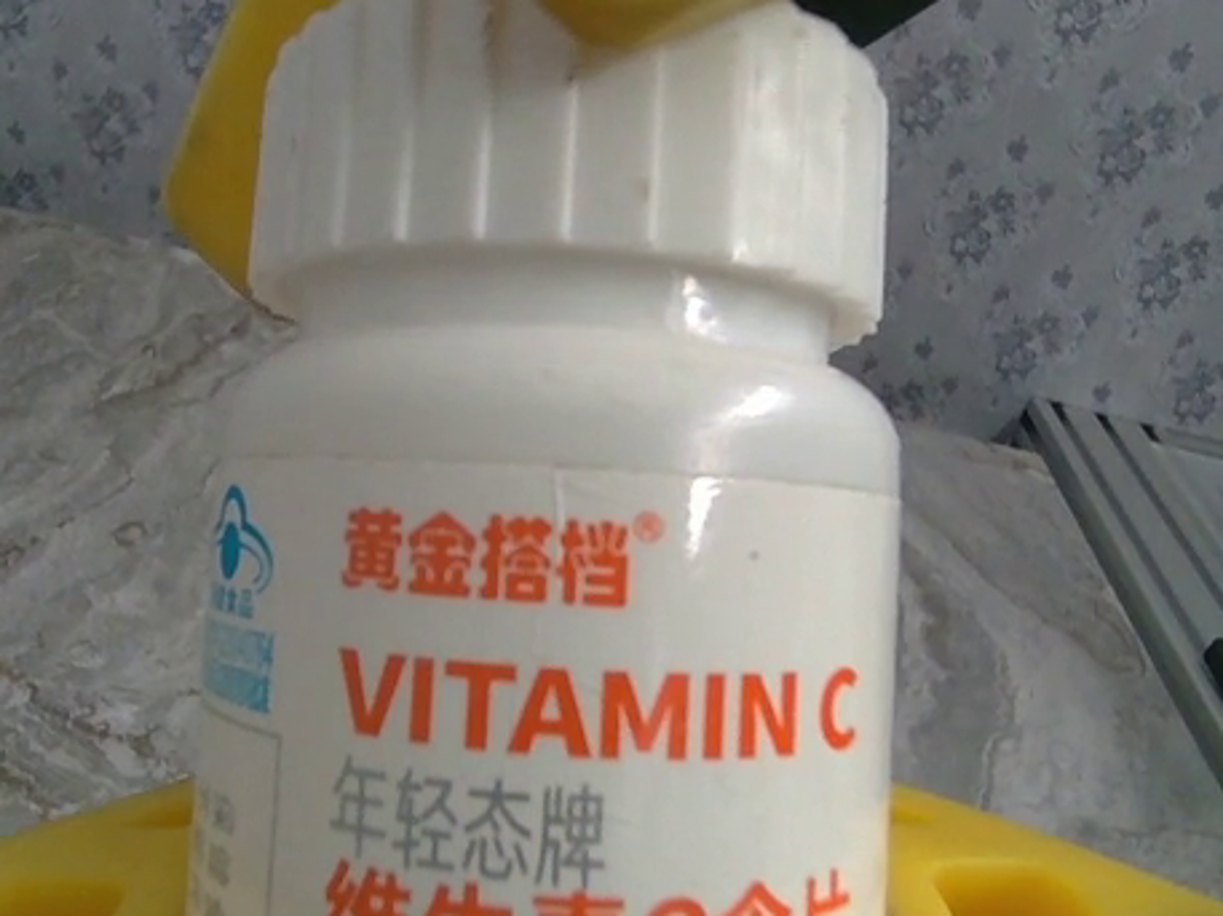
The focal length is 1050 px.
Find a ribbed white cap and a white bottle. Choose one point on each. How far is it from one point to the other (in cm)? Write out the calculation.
Ribbed white cap: pixel (437, 113), depth: about 5.5 cm
White bottle: pixel (544, 804), depth: about 4.9 cm
Gap in the image plane: about 3.4 cm
Depth gap = 5.5 - 4.9 = 0.6 cm
Straight-line distance = sqrt(gap in the image plane^2 + depth gap^2) = sqrt(3.4^2 + 0.6^2) = 3.5 cm
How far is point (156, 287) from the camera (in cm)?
55.4
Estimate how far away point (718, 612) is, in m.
0.051
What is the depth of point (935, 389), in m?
0.666
